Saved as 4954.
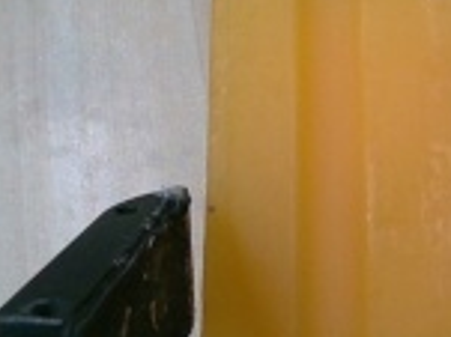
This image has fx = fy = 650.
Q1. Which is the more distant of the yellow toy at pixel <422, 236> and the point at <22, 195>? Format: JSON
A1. {"estimate": "point at <22, 195>"}

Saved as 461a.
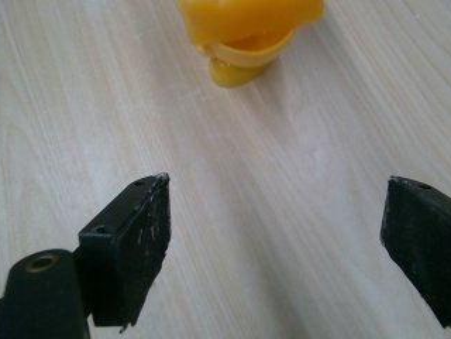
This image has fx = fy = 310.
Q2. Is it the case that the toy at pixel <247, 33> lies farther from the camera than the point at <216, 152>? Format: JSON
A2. {"estimate": false}

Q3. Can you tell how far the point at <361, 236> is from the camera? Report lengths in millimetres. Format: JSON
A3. {"estimate_mm": 181}

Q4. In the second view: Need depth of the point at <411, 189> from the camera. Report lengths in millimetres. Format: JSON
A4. {"estimate_mm": 81}

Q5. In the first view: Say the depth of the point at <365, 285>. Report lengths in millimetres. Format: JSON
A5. {"estimate_mm": 99}

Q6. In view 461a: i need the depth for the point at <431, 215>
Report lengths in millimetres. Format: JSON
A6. {"estimate_mm": 72}

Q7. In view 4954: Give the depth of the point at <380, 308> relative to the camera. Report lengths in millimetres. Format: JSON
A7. {"estimate_mm": 97}

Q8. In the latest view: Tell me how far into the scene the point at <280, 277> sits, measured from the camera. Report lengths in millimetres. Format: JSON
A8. {"estimate_mm": 177}

